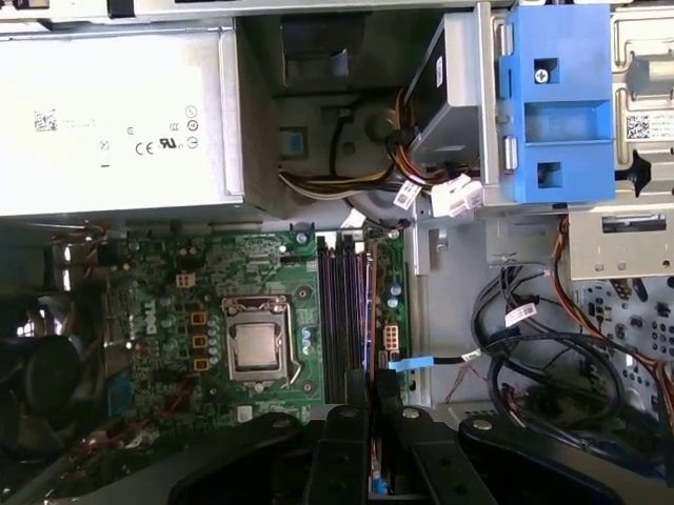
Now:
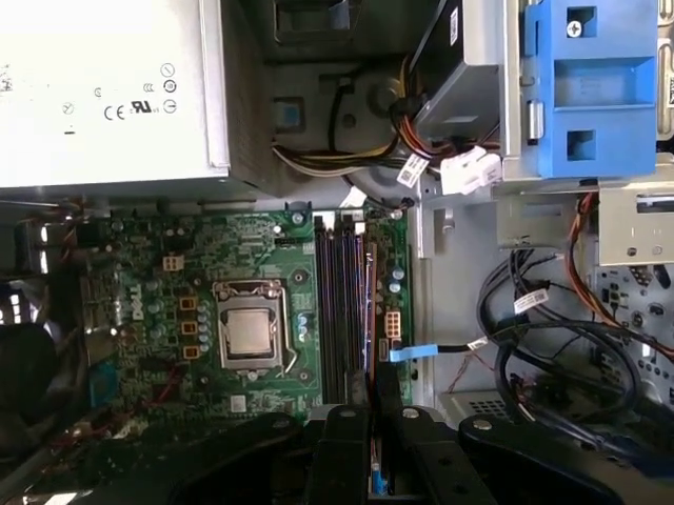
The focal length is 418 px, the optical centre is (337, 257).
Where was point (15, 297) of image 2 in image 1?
[42, 312]
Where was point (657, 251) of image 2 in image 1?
[622, 267]
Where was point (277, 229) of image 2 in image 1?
[282, 249]
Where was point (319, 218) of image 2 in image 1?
[322, 238]
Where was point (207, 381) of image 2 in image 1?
[216, 392]
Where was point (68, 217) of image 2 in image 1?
[88, 238]
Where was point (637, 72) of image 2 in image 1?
[597, 111]
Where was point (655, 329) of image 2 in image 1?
[637, 341]
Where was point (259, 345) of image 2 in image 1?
[265, 358]
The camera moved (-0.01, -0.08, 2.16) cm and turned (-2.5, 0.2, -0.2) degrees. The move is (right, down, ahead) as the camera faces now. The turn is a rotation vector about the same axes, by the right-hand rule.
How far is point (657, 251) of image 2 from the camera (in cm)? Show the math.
Same point in image 1: (622, 267)
Lens distortion: small
Corrected for the turn = (622, 267) rotated by (2.5, -0.2, 0.2) degrees = (620, 250)
Parallax in x = 620 − 657 = -37 px
Pixels from centre = 620 − 337 = 283 px
Depth = (focal length × move right − pixels from centre × move ahead) ÷ parallax = (418 × (-0.01) − 283 × 2.16) ÷ (-37) = (-4.18 − 611.28) ÷ (-37) = -615.46 ÷ (-37) = 16.6 cm
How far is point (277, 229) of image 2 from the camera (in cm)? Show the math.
Same point in image 1: (282, 249)
Lens distortion: small
Corrected for the turn = (282, 249) rotated by (2.5, -0.2, 0.2) degrees = (280, 231)
Parallax in x = 280 − 277 = 3 px, too small to triangulate
Depth by eye ≈ 29.9 cm
